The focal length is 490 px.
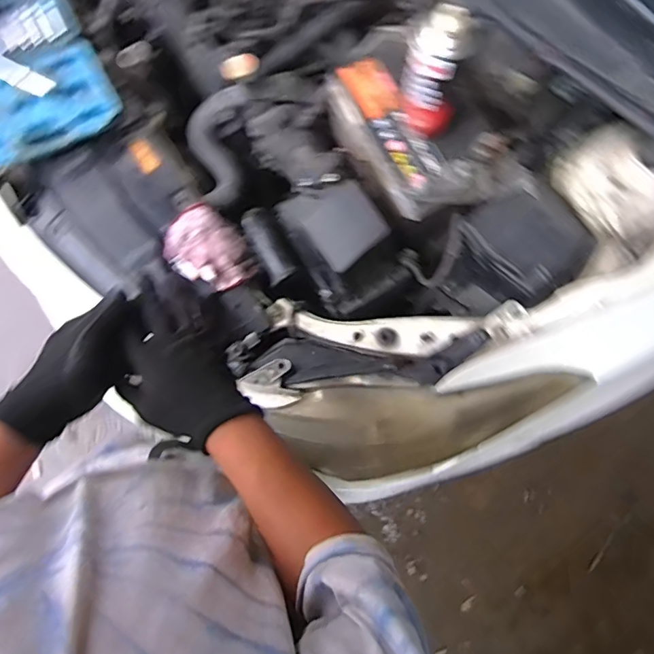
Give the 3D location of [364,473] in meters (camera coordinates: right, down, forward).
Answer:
(0.053, 0.211, 0.699)

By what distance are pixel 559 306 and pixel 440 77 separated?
322 mm

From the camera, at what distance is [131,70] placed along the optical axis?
0.86 meters

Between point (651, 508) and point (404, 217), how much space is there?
1227 mm

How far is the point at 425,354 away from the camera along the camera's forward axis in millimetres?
671

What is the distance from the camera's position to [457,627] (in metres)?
1.28

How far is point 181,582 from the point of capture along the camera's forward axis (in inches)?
12.43

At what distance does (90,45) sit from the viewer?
0.85m

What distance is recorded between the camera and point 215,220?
0.81 metres

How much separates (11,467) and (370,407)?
16.26 inches

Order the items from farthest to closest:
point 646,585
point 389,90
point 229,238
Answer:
1. point 646,585
2. point 229,238
3. point 389,90

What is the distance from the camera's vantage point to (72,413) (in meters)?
0.45

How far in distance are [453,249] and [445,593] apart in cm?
102.3

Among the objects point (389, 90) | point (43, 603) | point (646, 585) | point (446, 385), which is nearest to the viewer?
point (43, 603)

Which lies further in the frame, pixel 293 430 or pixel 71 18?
pixel 71 18

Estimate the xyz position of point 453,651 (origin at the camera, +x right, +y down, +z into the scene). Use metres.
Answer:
(0.335, 0.857, 1.283)

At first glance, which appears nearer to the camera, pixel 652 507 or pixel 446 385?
pixel 446 385

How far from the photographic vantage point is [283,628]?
331 mm

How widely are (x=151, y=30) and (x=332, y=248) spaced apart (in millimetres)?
682

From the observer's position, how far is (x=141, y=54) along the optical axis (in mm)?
858

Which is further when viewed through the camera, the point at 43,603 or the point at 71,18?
the point at 71,18

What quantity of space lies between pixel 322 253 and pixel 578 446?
98.5 cm

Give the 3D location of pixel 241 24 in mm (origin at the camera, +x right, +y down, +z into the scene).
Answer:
(-146, -517, 832)
